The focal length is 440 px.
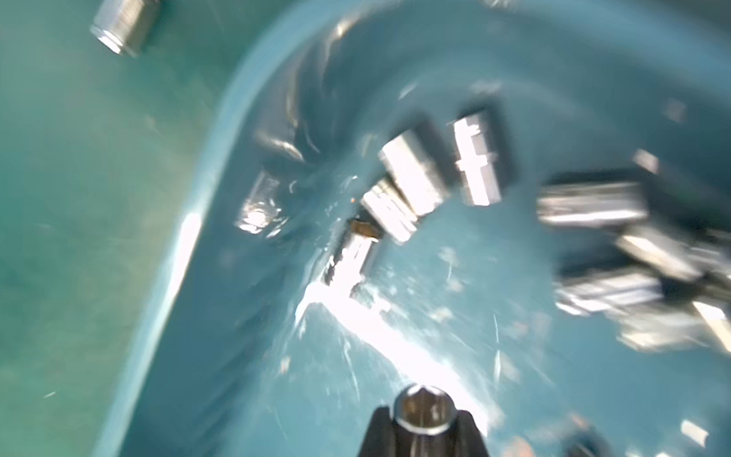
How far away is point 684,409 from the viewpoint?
0.453 ft

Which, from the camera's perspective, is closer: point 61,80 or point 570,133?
point 570,133

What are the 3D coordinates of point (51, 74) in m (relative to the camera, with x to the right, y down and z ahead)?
(-0.121, -0.056, 0.178)

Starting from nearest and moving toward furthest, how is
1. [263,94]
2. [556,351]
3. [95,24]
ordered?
[263,94] → [556,351] → [95,24]

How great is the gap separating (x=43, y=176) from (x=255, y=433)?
129 mm

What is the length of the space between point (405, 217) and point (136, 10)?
0.119 meters

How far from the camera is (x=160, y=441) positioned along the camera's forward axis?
0.137 meters

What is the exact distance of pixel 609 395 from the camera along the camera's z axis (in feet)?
0.473

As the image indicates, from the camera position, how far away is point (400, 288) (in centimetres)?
15.7

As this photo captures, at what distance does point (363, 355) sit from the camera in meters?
0.167

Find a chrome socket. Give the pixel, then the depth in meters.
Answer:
(426,407), 0.093 meters

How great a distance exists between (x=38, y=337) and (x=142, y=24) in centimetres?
13.6

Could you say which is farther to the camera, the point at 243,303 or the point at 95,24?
the point at 95,24

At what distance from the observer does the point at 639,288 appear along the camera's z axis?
0.131 metres

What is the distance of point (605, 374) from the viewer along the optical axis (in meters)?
0.143

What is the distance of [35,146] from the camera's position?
0.187 m

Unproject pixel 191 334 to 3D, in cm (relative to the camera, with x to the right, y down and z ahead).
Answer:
(-4.3, 2.5, 11.9)

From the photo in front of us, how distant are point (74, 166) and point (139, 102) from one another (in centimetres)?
3.9
